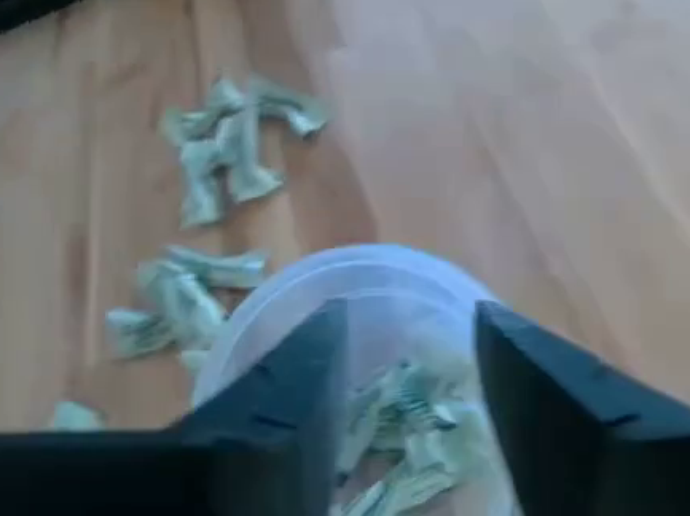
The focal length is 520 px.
Along where the gripper points, the separation between its tips and the round plastic cup near 397,308 is 69 mm.
